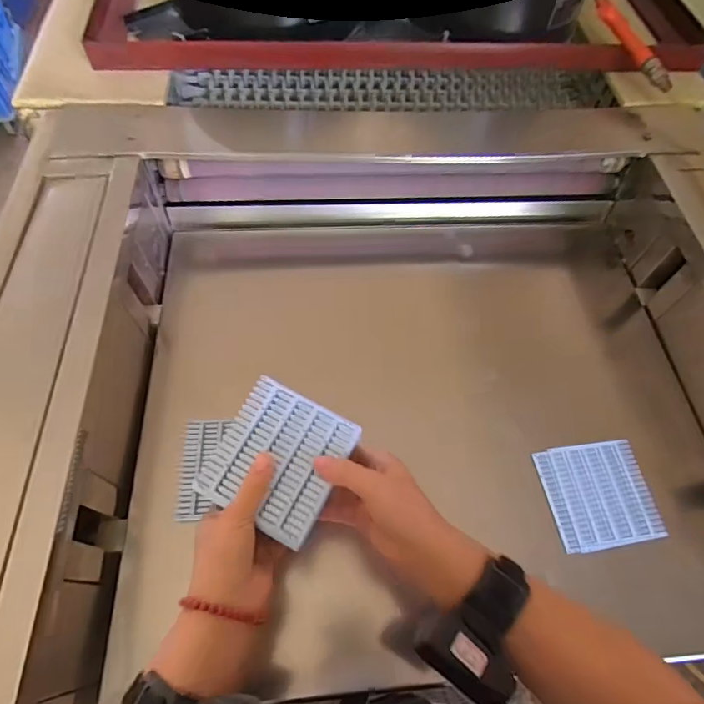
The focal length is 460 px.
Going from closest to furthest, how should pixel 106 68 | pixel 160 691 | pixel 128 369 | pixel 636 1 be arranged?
pixel 160 691, pixel 128 369, pixel 106 68, pixel 636 1

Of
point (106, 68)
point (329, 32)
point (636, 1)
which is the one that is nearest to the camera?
point (106, 68)

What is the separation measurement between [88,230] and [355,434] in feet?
1.30

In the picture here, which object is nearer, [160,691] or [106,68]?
[160,691]

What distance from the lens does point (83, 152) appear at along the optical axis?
1.952 ft

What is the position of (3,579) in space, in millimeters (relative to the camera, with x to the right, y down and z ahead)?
(-270, 176, 364)

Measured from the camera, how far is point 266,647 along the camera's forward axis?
1.745 feet

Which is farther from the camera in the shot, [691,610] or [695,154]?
[695,154]

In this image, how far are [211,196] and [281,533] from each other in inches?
19.96

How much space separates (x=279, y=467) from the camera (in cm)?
40.1

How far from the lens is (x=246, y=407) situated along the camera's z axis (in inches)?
16.41

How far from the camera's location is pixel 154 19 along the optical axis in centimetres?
73.7

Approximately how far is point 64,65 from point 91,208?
11.35 inches

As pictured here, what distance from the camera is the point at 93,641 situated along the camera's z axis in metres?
0.44

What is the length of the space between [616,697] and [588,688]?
0.02 m

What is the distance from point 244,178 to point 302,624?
0.77 m

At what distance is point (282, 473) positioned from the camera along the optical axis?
0.40 metres

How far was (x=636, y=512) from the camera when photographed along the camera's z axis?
1.686 ft

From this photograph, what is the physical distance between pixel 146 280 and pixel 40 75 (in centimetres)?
34.9

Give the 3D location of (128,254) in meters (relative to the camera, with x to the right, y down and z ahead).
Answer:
(-0.259, -0.112, 0.541)

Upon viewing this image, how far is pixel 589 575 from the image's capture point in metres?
0.68

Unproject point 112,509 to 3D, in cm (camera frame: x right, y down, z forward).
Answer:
(-25.3, 16.6, 49.3)

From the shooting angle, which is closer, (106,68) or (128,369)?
(128,369)
